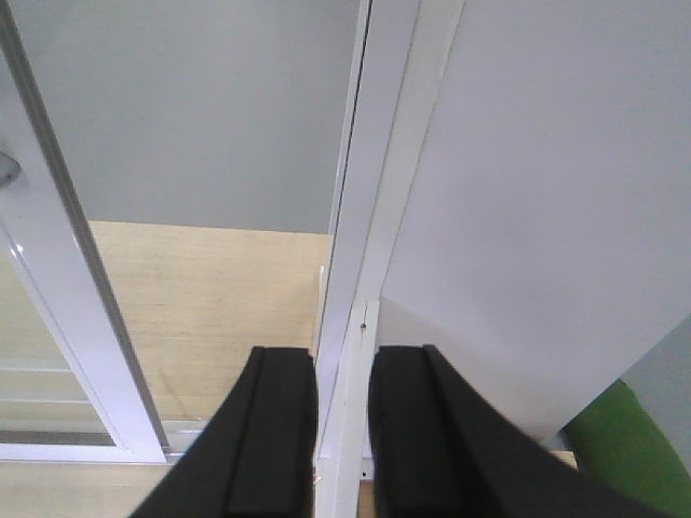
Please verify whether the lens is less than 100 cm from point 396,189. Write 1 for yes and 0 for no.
1
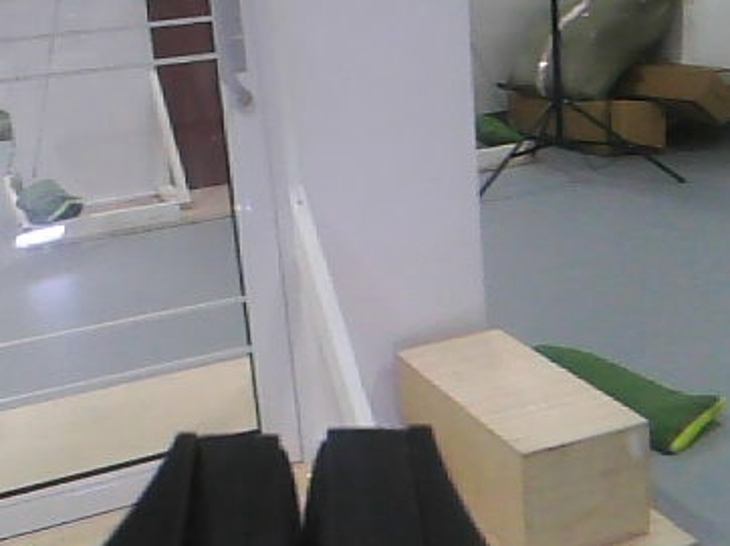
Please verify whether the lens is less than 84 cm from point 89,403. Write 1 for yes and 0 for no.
0
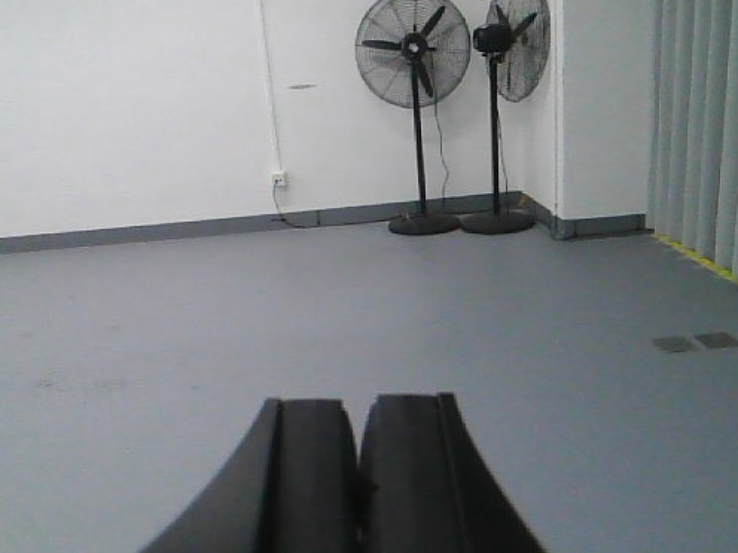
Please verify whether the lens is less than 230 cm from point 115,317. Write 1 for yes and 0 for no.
0
